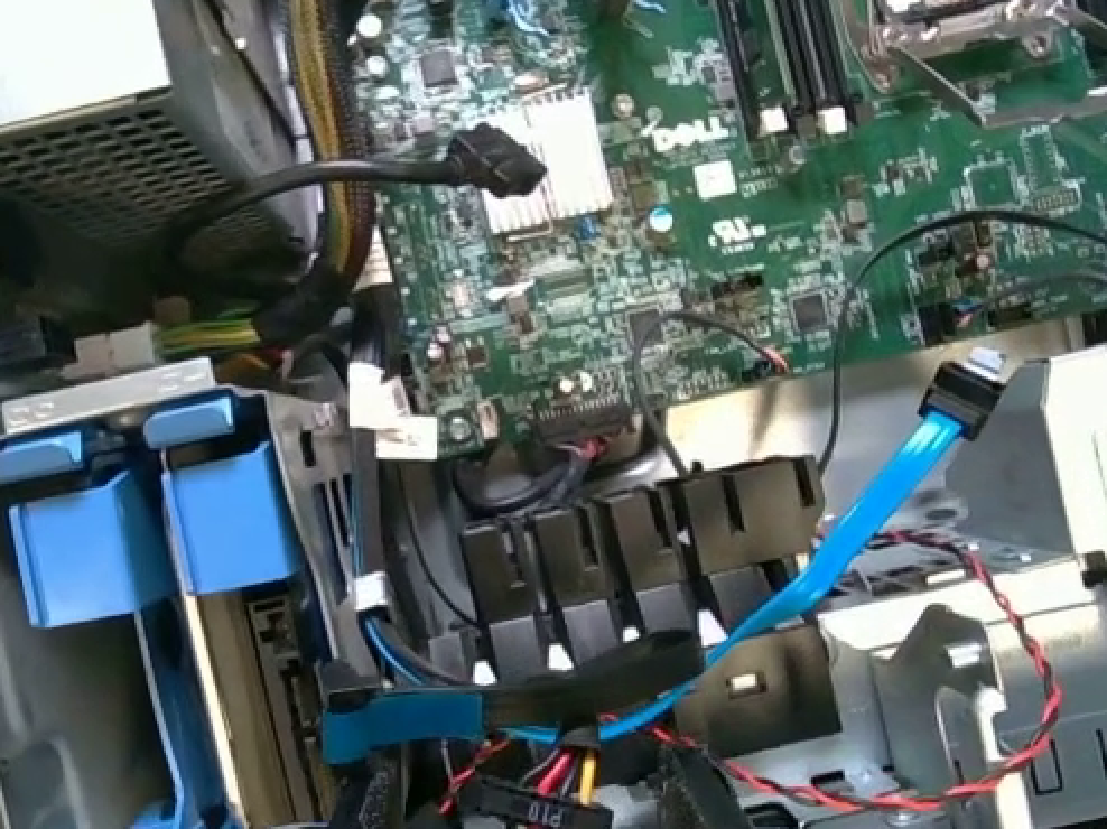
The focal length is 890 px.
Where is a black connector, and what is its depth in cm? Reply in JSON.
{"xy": [489, 157], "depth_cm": 24.4}
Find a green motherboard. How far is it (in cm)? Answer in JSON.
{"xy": [742, 222], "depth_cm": 31.5}
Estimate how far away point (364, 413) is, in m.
0.254
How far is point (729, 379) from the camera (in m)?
0.315
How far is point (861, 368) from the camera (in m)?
0.324
